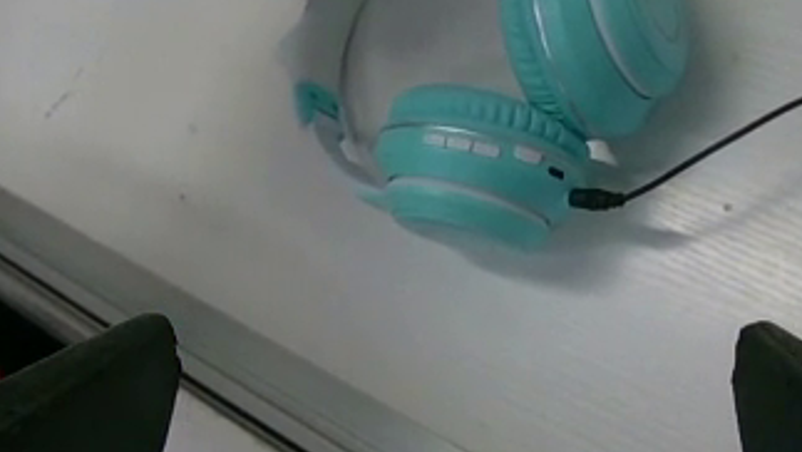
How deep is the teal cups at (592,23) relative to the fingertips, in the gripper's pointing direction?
7.8 in
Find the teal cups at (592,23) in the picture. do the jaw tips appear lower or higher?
lower
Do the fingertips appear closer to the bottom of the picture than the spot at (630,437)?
no
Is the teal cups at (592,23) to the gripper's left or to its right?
right
